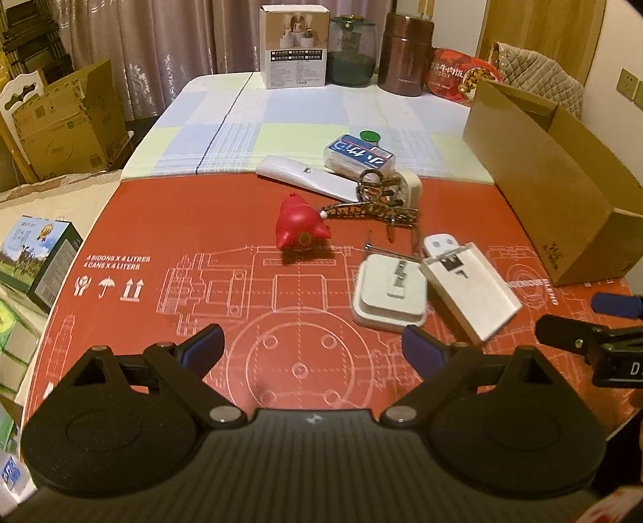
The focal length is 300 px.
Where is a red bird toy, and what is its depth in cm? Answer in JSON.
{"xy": [300, 224], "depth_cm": 27.1}
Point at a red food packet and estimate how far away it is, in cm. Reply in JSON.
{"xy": [454, 73], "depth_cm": 56.6}
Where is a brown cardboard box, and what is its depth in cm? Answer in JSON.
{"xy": [554, 160], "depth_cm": 25.7}
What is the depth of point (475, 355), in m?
0.086
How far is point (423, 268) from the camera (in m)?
0.252
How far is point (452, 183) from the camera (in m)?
0.392
